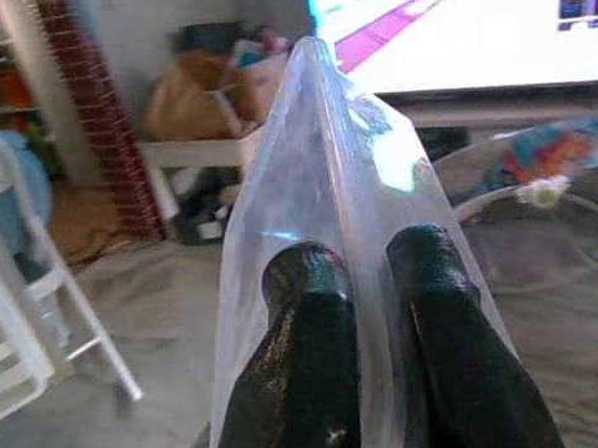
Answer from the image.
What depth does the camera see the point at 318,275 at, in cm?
I'd estimate 8.2 cm.
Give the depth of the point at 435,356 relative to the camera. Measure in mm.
Its depth is about 65 mm.
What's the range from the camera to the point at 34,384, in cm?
That's 91.9 cm.
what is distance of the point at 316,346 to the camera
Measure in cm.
I'd estimate 6.6 cm.
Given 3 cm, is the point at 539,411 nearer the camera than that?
No.
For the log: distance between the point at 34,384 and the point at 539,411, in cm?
Around 102.5 cm.
